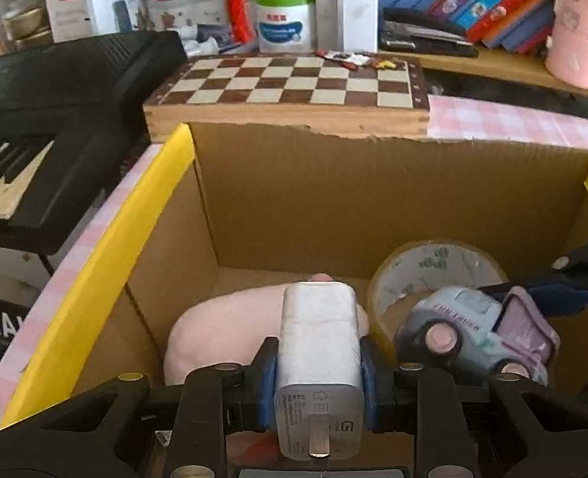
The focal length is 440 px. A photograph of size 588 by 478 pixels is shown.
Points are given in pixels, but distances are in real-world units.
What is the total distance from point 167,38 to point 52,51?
0.674 ft

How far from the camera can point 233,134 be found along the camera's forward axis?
9.19 inches

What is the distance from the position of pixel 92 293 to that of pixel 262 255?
0.146 metres

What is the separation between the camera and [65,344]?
0.453 feet

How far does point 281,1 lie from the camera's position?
0.535 meters

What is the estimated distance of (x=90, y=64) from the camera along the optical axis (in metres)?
0.513

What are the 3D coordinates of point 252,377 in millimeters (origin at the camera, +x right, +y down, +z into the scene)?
(-11, 35, 108)

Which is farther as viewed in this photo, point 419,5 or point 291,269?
point 419,5

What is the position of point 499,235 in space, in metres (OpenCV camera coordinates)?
(0.121, -0.002, 0.241)

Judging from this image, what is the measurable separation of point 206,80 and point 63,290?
0.269m

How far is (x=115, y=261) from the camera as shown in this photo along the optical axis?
0.563ft

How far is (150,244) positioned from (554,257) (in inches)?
9.18

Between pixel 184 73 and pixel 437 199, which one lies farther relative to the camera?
pixel 184 73

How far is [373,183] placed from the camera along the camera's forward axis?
23.6cm

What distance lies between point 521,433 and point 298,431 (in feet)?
0.230

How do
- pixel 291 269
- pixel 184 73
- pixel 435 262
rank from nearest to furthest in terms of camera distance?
pixel 435 262 → pixel 291 269 → pixel 184 73

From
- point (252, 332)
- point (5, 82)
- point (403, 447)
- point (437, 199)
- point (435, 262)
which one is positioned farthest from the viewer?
point (5, 82)

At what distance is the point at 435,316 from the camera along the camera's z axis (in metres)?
0.144

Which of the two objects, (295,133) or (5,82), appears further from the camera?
(5,82)

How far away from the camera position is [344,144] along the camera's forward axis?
224 mm

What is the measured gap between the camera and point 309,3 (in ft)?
1.749

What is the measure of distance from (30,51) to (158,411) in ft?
2.394

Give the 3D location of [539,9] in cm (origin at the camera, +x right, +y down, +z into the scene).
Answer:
(31.6, -30.3, 45.3)
